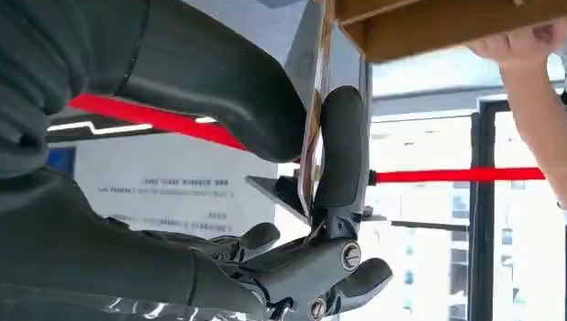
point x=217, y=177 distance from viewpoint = 3.61 m.
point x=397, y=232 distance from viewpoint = 3.58 m.
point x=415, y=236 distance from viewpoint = 3.49 m.
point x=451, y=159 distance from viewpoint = 3.44 m.
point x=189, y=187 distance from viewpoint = 3.77 m.
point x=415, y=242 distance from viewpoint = 3.48 m.
